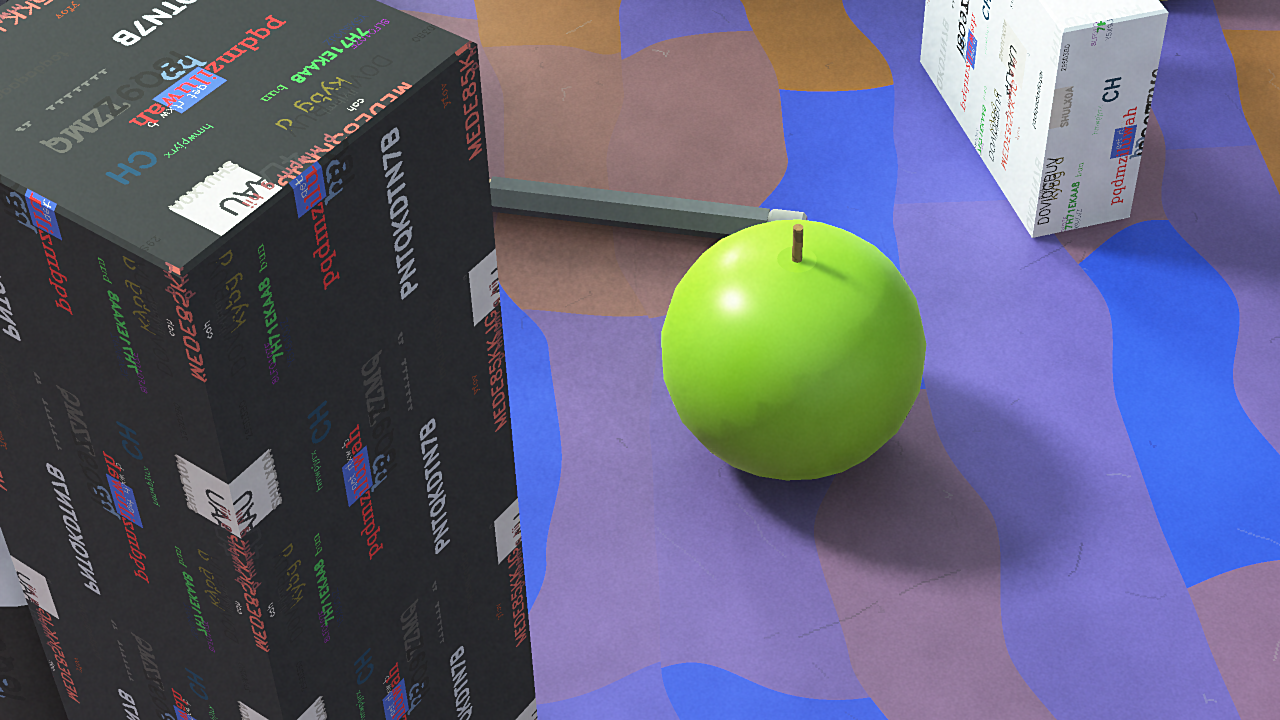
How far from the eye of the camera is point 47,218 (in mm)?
312

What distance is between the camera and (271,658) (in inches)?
14.22

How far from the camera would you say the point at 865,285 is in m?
0.503

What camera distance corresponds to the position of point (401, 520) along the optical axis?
379mm

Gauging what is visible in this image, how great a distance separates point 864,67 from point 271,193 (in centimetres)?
37.5

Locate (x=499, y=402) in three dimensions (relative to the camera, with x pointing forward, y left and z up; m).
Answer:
(0.391, 0.026, -0.008)

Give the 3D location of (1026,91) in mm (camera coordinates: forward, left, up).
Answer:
(580, -106, 74)

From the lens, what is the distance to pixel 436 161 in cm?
34.1

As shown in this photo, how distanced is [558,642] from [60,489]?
160mm

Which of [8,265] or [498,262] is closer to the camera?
[8,265]

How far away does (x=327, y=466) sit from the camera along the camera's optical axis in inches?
13.82

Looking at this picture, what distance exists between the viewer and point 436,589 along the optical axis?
40.1 centimetres

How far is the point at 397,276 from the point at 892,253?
275mm

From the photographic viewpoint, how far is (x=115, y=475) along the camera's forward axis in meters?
0.353

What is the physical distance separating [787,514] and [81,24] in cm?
24.4

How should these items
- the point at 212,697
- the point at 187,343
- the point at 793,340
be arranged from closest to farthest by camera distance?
the point at 187,343
the point at 212,697
the point at 793,340

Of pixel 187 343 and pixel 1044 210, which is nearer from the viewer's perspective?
pixel 187 343
